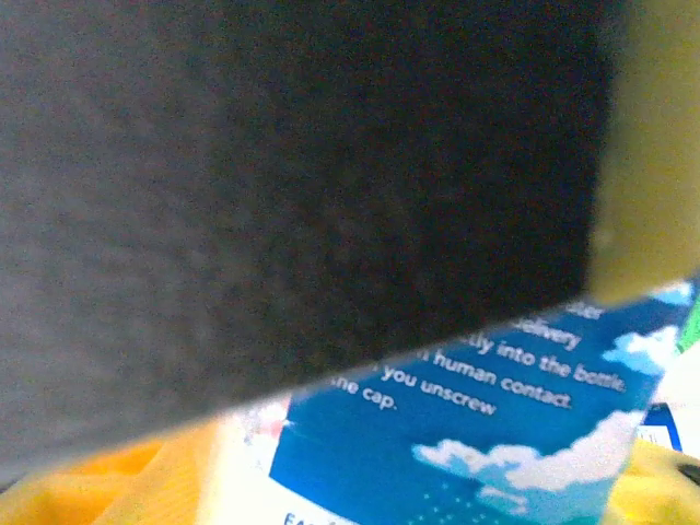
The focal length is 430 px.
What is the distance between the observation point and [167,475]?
6.2cm

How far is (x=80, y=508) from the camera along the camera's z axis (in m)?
0.060

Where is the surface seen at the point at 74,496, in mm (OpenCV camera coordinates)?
(-38, 33, 59)

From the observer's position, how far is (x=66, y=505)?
0.060 metres

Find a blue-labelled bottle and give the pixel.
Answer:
(492, 438)

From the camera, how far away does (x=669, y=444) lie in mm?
223

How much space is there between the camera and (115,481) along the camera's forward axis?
0.201 ft

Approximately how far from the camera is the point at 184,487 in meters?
0.065

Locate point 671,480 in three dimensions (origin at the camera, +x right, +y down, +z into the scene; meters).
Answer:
(0.045, 0.031, 0.060)

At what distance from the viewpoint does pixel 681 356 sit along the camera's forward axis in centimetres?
25.0

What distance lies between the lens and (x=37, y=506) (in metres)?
0.056
